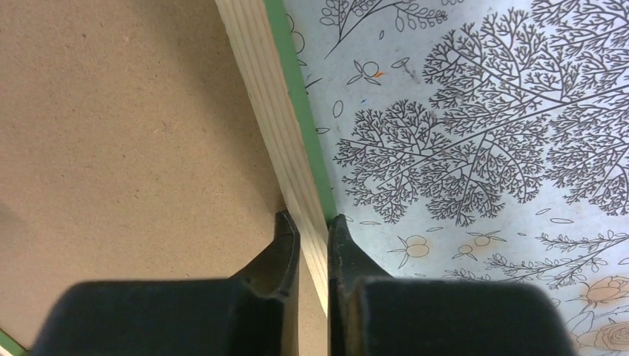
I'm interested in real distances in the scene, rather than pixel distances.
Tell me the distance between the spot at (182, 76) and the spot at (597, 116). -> I'd say 153mm.
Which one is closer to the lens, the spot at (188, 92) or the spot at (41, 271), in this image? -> Closer: the spot at (188, 92)
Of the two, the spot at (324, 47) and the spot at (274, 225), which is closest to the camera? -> It's the spot at (324, 47).
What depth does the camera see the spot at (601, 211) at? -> I'd estimate 133mm.
